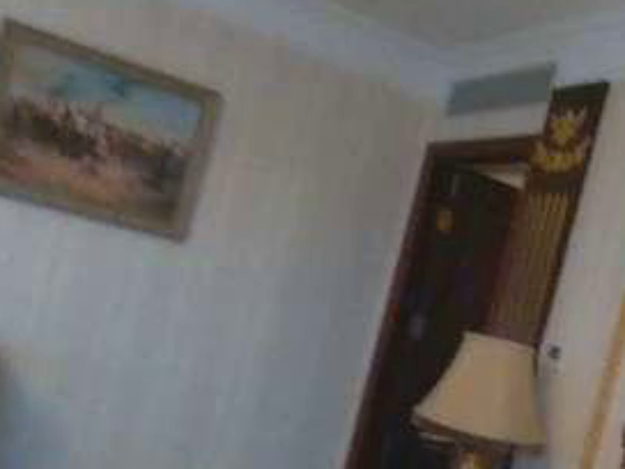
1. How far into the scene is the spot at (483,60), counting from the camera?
382.8 cm
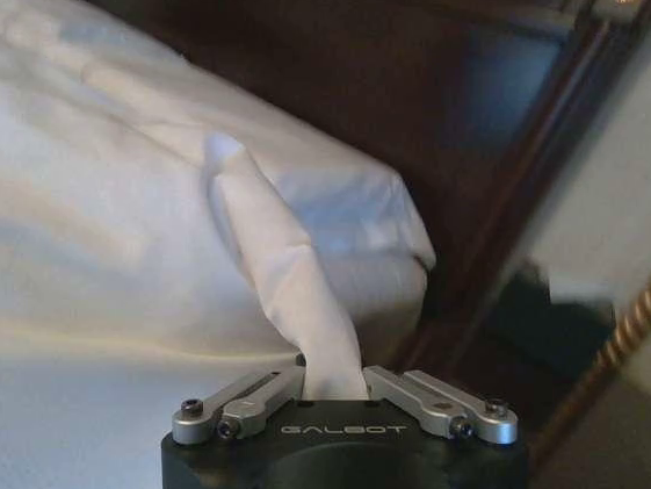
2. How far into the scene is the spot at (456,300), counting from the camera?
69.8 cm
